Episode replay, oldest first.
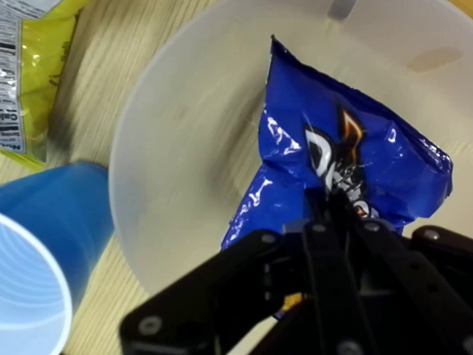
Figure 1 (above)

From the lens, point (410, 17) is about 178 mm away.
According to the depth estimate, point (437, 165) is 146 mm from the camera.
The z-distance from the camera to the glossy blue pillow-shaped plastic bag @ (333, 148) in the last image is 150 mm.
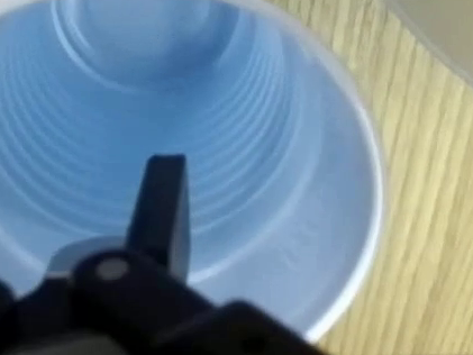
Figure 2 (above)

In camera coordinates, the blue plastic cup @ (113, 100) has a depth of 249 mm.
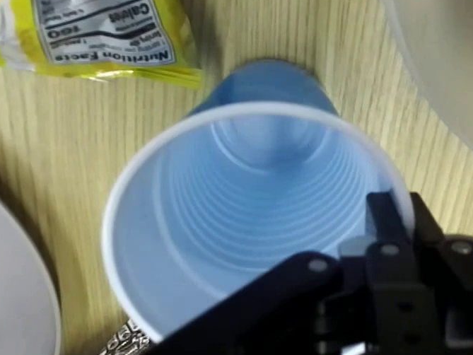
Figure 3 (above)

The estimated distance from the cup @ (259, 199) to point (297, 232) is 30 mm.
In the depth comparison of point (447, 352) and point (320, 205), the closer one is point (447, 352).
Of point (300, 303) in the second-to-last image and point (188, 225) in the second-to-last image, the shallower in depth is point (188, 225) in the second-to-last image.
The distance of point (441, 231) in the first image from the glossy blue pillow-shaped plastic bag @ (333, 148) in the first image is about 53 mm.
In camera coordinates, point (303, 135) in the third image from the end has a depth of 153 mm.
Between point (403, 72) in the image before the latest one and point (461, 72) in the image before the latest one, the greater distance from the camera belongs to point (403, 72) in the image before the latest one.
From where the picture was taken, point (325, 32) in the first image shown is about 216 mm away.
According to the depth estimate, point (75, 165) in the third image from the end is 249 mm from the camera.
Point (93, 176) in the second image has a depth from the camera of 220 mm.
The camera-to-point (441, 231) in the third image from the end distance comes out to 117 mm.
